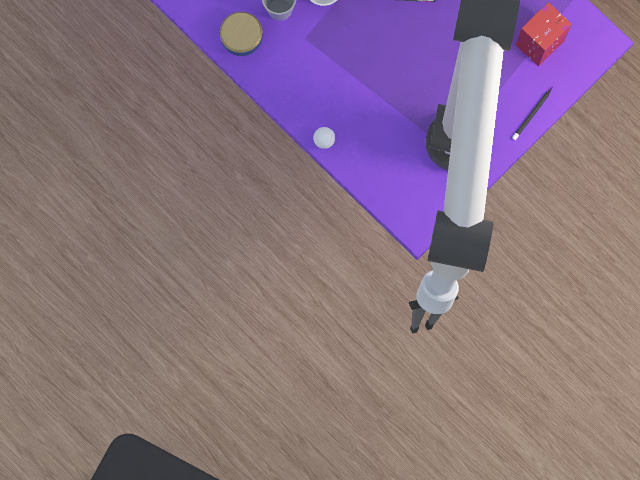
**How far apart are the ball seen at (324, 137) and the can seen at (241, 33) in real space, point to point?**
about 0.9 feet

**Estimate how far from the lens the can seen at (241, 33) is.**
about 12.3 feet

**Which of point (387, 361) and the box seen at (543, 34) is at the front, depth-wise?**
the box seen at (543, 34)

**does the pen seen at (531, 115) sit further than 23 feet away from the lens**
no

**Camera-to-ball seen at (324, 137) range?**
about 12.2 feet

